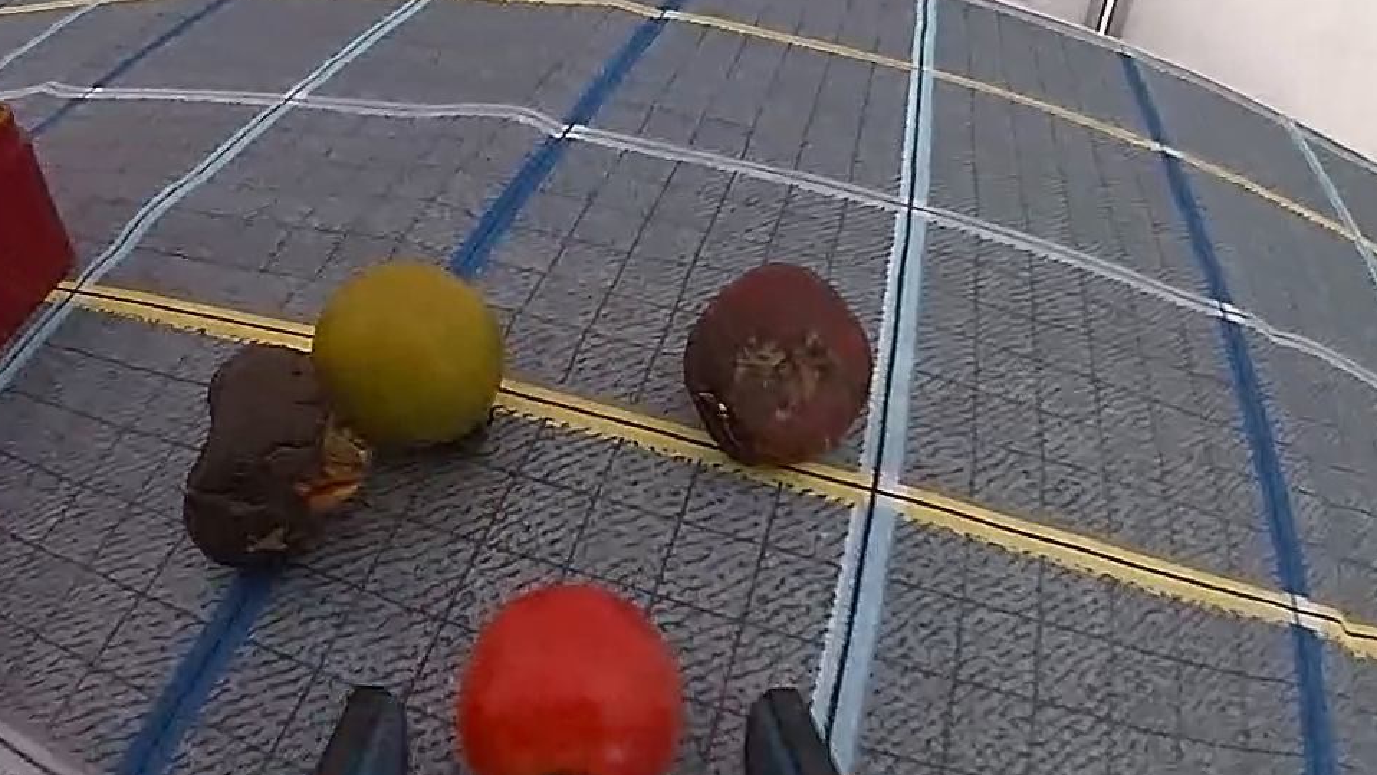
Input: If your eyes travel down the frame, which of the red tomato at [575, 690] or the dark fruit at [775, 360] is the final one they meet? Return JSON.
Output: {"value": "the red tomato"}
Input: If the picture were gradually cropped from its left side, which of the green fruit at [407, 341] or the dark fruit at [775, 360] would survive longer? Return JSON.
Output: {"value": "the dark fruit"}
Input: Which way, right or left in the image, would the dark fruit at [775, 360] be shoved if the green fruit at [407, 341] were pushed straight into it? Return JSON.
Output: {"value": "right"}
